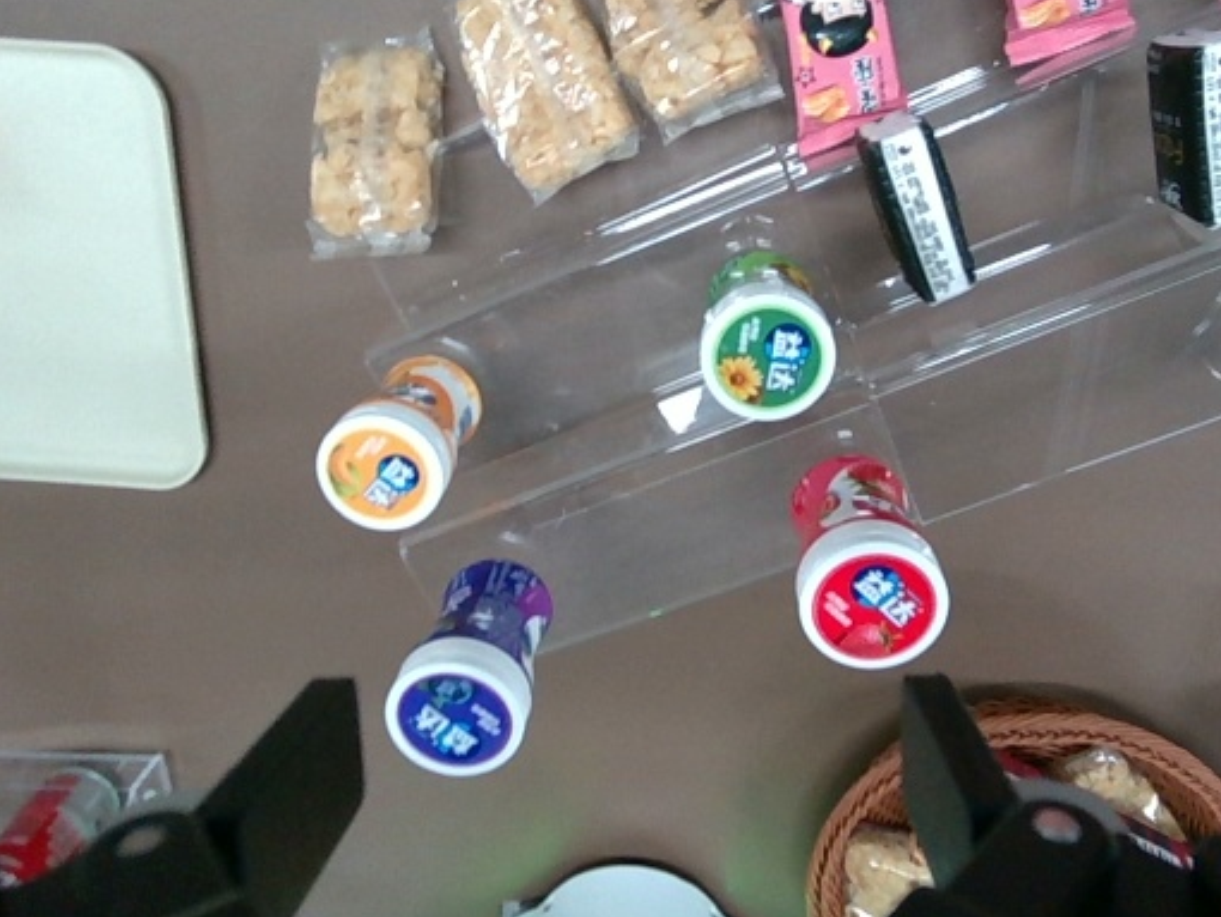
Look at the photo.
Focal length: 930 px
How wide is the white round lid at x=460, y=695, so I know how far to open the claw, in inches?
2.2
